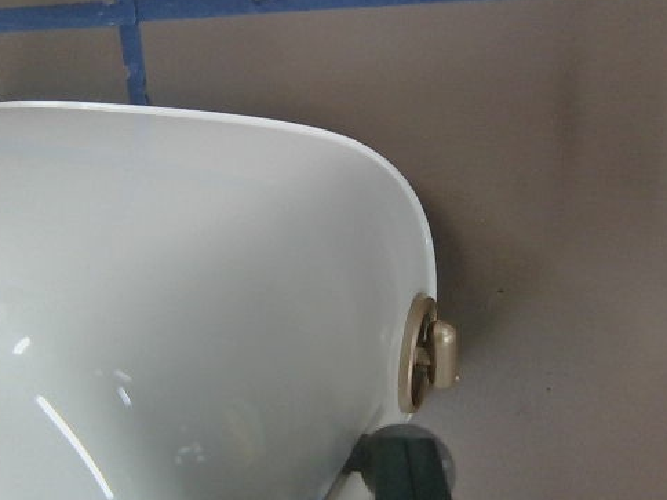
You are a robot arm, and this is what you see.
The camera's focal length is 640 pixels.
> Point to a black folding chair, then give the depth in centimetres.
no black folding chair visible
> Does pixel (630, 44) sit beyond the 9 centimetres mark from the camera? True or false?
true
